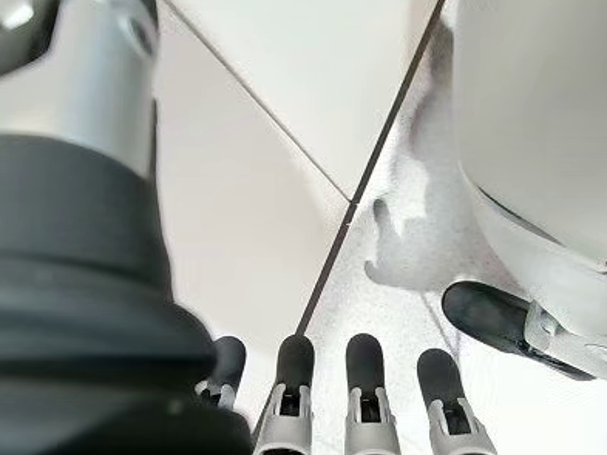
Checking: how far is pixel (522, 310) from pixel (413, 307)?
1. 22.5 cm
2. 38.2 cm
3. 7.8 cm
4. 13.3 cm
Answer: 4
Find how much deeper pixel (254, 64) is than pixel (167, 136) in this image.
1. 2.7 cm
2. 5.0 cm
Answer: 2
In this picture, how far from the camera is pixel (213, 301)?
1. 101.6 cm
2. 63.6 cm
3. 24.9 cm
4. 39.8 cm
Answer: 4
Order pixel (314, 219) and pixel (413, 307) by distance to the camera: which is closest?
1. pixel (413, 307)
2. pixel (314, 219)
Answer: 2
I'd like the distance from the camera to pixel (522, 310).
1. 57.0 cm
2. 115.5 cm
Answer: 1
what is distance between pixel (337, 88) and pixel (254, 64)
1. 13.9 cm
2. 7.0 cm
3. 27.6 cm
Answer: 1
